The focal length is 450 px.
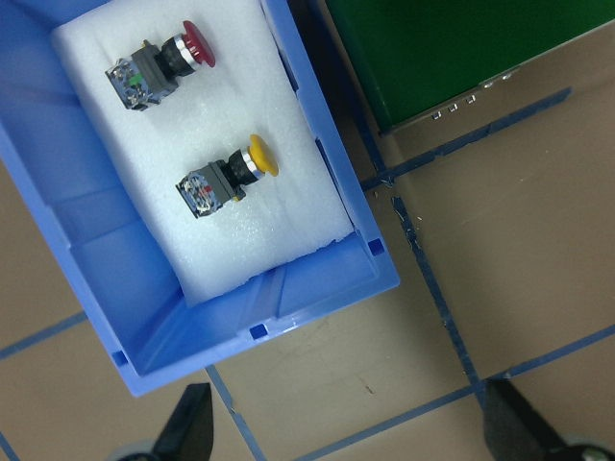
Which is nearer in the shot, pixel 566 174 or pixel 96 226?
pixel 96 226

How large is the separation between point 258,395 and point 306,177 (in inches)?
9.25

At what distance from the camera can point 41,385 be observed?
45.9 cm

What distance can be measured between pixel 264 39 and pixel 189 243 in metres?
0.186

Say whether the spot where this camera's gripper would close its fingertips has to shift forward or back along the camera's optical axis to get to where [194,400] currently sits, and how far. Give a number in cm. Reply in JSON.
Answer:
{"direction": "back", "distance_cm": 2.9}

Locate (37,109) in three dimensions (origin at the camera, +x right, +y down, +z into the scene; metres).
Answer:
(-0.196, -0.088, 0.320)

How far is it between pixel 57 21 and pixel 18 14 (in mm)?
30

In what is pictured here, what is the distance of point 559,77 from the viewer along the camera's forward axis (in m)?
0.403

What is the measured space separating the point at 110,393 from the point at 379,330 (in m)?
0.284

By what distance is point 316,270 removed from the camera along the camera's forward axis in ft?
1.176

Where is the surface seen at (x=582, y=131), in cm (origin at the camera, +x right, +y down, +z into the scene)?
(25.3, -9.4, 41.2)

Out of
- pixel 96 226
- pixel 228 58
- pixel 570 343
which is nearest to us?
pixel 96 226

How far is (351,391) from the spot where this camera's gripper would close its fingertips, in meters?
0.322

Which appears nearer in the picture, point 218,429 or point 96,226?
point 96,226

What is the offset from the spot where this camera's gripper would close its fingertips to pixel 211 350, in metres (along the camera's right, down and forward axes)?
(-0.079, 0.022, 0.141)

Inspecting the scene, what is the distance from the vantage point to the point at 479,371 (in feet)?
1.501

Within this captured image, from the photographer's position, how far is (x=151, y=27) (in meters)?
0.367

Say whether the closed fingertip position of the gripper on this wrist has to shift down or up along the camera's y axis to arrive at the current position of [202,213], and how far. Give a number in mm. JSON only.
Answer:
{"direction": "up", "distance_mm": 73}

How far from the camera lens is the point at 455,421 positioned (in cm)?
46.8

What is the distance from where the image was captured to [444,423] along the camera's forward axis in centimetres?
46.9

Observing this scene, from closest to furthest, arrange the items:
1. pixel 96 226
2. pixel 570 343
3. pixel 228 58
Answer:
pixel 96 226 < pixel 228 58 < pixel 570 343

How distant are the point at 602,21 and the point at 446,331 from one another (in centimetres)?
29.5

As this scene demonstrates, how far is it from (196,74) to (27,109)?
129 millimetres

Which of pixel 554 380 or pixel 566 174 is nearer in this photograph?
pixel 566 174

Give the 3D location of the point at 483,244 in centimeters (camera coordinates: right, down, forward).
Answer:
(16.8, 1.2, 43.2)

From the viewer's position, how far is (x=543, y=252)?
0.433m

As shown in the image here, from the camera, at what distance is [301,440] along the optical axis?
0.473m
